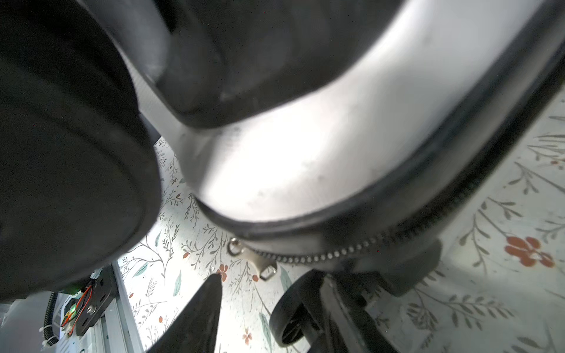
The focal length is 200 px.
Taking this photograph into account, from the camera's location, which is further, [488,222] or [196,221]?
[196,221]

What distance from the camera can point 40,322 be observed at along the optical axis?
0.368 meters

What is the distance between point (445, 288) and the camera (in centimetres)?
13.2

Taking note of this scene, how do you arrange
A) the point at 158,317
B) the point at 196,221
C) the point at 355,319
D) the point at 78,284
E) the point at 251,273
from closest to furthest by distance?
the point at 355,319 < the point at 251,273 < the point at 158,317 < the point at 196,221 < the point at 78,284

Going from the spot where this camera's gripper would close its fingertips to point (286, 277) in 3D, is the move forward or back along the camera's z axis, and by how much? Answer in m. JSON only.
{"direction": "forward", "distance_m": 0.096}

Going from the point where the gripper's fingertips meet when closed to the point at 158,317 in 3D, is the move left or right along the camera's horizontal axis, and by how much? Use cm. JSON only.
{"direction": "left", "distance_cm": 13.8}

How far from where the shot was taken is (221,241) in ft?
0.848

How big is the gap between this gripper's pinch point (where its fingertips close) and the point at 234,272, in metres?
0.146

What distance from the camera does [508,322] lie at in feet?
0.370

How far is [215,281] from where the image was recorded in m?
0.089

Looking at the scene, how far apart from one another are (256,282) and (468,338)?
158mm

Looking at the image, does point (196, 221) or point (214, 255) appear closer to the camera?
point (214, 255)

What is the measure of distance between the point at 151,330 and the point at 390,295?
267 mm

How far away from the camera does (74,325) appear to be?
306 millimetres

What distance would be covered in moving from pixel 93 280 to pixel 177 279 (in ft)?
0.691

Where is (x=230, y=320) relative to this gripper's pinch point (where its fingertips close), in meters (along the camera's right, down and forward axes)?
(-0.040, 0.086, 0.101)

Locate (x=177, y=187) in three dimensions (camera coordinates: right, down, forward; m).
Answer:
(-0.189, 0.028, 0.397)

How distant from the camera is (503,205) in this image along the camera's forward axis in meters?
0.140

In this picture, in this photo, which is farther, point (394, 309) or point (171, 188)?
point (171, 188)

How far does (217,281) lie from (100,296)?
14.07 inches

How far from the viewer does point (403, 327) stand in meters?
0.132

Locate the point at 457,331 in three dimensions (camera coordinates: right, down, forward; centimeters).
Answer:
(11.2, 9.1, 12.0)

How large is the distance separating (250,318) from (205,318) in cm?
13.9

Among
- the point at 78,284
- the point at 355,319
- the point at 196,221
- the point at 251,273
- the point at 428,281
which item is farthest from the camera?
the point at 78,284

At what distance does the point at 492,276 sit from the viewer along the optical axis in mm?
125

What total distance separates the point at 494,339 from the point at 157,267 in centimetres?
35.0

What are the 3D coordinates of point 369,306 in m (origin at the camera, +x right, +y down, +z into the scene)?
(0.072, 0.093, 0.146)
